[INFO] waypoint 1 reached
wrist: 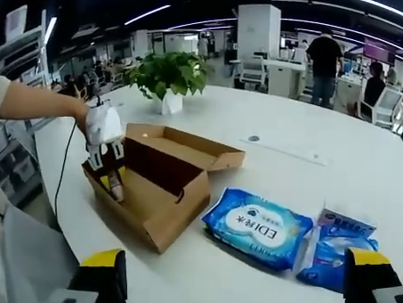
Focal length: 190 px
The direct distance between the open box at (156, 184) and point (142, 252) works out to 18.5 centimeters.
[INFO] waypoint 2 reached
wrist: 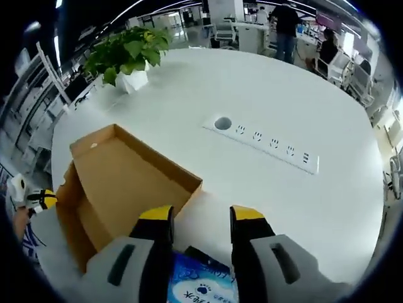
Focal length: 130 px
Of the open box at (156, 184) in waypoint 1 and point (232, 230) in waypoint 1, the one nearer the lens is point (232, 230) in waypoint 1.
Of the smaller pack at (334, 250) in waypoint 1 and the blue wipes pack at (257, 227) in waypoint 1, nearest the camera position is the smaller pack.
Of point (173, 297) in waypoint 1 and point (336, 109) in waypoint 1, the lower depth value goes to point (173, 297) in waypoint 1.
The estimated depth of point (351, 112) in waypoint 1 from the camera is 213.9 centimeters.
